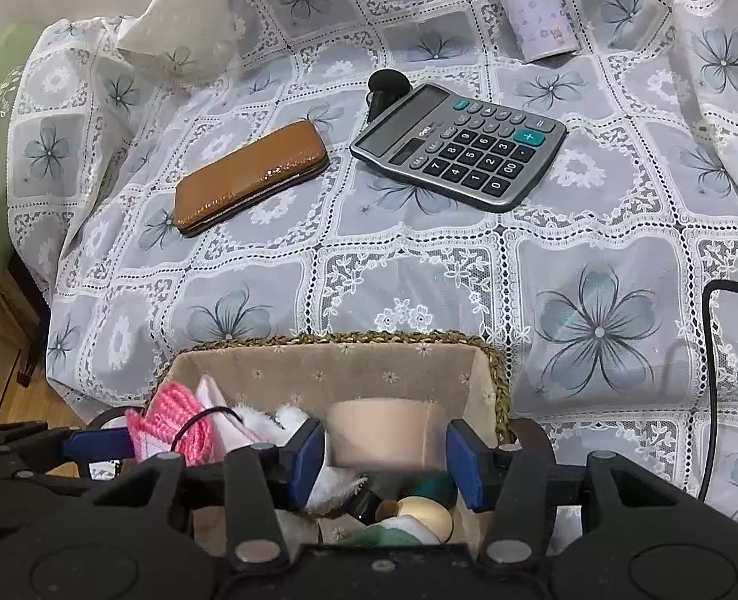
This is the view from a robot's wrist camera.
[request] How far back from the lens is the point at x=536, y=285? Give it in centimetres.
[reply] Close to 23.2 centimetres.
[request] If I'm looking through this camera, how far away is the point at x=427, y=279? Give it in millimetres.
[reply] Somewhere near 255 millimetres.
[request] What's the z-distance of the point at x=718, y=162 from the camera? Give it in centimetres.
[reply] That's 23.0 centimetres.
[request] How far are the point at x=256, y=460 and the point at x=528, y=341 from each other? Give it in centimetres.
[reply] Best guess: 17.8 centimetres.
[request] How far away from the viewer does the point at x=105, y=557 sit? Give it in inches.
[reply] I'd say 1.8 inches.
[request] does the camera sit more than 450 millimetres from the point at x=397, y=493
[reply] nope
